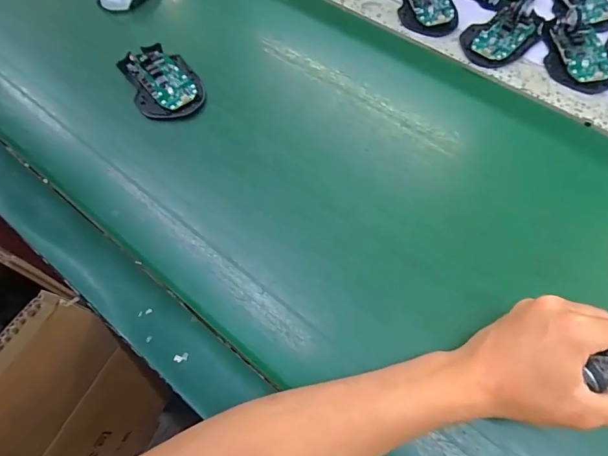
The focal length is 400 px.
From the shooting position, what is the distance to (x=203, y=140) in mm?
431

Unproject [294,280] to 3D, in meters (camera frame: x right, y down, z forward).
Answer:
(-0.008, 0.047, 0.356)

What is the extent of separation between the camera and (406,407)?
24.7cm

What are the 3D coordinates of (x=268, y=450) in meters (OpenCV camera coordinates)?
(-0.021, 0.132, 0.239)

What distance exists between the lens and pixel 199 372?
1.056 ft

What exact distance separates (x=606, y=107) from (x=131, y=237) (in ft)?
1.687

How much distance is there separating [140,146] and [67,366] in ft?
0.748

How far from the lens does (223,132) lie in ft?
1.426

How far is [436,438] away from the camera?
285 millimetres

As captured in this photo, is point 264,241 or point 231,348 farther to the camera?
point 264,241

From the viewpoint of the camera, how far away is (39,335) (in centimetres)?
29.4

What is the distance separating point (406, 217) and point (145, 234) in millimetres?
251

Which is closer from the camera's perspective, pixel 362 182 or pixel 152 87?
pixel 362 182

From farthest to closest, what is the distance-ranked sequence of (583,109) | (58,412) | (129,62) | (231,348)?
(129,62), (583,109), (58,412), (231,348)

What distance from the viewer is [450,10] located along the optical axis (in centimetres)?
49.0

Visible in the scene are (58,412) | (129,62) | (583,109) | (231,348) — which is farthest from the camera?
(129,62)

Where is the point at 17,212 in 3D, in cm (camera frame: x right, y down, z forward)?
(-27.4, -1.5, 39.7)

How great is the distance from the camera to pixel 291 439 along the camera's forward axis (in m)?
0.244

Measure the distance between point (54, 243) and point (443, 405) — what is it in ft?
1.155

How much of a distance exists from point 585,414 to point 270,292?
238mm

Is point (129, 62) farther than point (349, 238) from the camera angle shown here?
Yes

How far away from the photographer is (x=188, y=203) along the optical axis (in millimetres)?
397

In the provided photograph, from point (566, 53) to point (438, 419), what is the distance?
1.429ft
